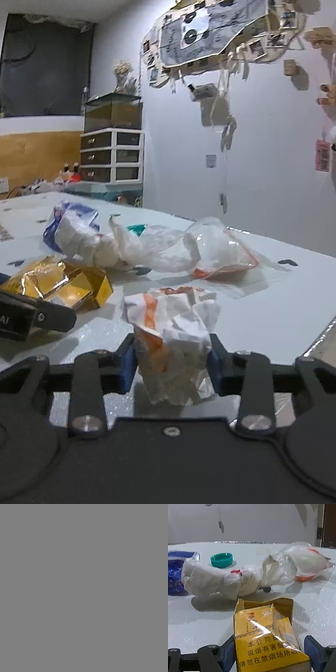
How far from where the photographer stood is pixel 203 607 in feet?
0.829

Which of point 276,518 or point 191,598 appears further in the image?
point 276,518

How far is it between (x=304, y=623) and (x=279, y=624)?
0.083m

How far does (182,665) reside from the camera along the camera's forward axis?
8.7 cm

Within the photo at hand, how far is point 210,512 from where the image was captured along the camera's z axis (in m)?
1.056

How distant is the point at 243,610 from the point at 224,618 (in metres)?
0.078

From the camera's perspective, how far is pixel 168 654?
3.51 inches

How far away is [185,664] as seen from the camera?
0.291 ft

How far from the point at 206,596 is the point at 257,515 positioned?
835mm

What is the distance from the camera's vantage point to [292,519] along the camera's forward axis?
36.47 inches

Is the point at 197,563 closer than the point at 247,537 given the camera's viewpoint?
Yes

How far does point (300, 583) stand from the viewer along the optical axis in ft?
0.953

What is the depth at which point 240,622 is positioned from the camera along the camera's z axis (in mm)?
145

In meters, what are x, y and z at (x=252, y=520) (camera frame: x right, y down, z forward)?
(-0.005, -0.402, 1.002)

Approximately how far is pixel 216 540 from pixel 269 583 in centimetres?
98.2

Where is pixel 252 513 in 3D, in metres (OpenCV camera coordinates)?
(-0.005, -0.439, 0.981)

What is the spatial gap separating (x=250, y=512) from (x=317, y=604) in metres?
0.889

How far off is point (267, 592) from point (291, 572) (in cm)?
5.5

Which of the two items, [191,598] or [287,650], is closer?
[287,650]

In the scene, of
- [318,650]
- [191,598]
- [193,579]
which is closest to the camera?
[318,650]

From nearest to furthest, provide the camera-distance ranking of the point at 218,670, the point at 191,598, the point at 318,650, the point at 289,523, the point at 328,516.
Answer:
the point at 218,670
the point at 318,650
the point at 191,598
the point at 289,523
the point at 328,516

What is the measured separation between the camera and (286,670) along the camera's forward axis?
0.104 metres

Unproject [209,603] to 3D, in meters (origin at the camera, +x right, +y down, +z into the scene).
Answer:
(-0.065, 0.023, 0.259)
